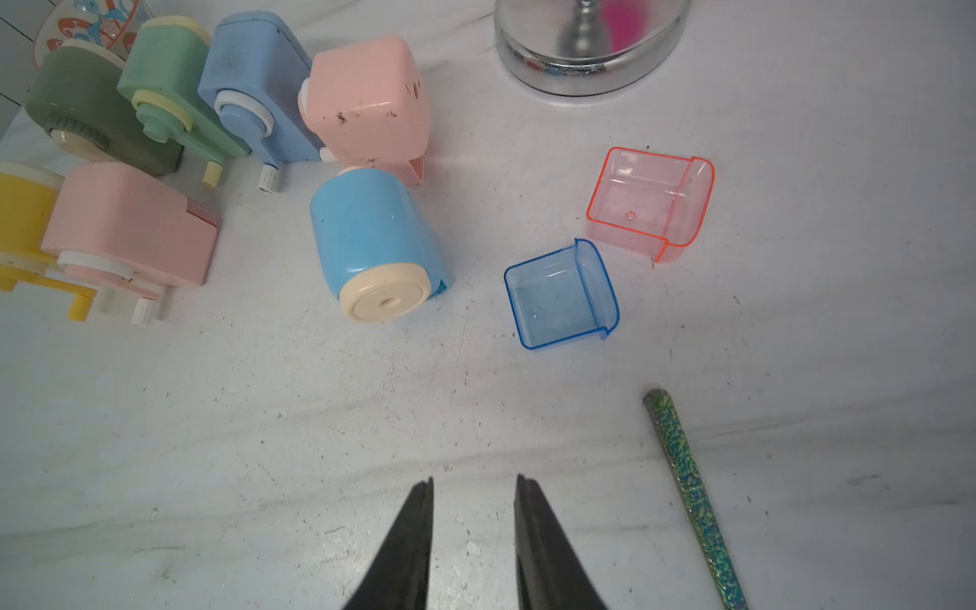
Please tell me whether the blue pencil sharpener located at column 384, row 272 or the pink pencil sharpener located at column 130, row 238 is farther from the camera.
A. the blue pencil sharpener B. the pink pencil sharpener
B. the pink pencil sharpener
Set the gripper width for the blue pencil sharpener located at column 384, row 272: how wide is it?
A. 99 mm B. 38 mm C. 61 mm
C. 61 mm
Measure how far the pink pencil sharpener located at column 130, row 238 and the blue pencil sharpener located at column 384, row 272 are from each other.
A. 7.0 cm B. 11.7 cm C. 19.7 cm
C. 19.7 cm
